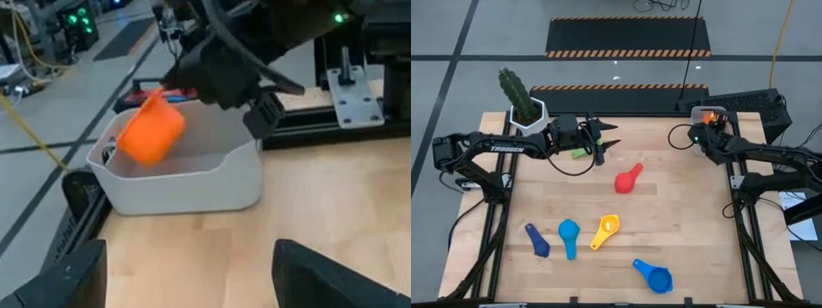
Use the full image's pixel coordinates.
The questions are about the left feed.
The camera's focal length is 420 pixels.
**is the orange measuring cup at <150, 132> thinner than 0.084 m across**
Yep

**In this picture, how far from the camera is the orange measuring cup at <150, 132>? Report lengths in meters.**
Roughly 0.495 m

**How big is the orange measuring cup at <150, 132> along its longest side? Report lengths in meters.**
Roughly 0.084 m

